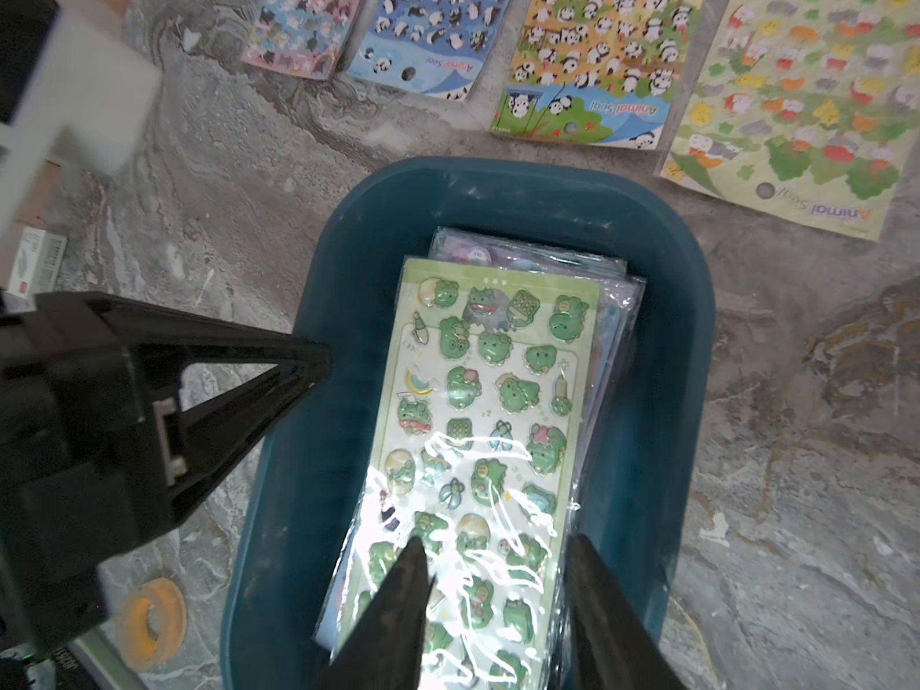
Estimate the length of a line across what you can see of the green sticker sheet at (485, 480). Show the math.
True span ≈ 9.5 cm
Endpoints: (369, 464), (571, 492)
Span in the image = sqrt((571 - 369)^2 + (492 - 464)^2) = 204 px
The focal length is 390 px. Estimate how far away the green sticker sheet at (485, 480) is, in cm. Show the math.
Depth = focal length * true span / span in the image = 390 * 9.5 / 204 = 18.2 cm
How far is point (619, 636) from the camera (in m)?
0.064
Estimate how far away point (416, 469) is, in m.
0.183
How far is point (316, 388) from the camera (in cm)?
18.0
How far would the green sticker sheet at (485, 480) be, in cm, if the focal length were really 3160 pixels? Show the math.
Depth = focal length * true span / span in the image = 3160 * 9.5 / 204 = 147.2 cm
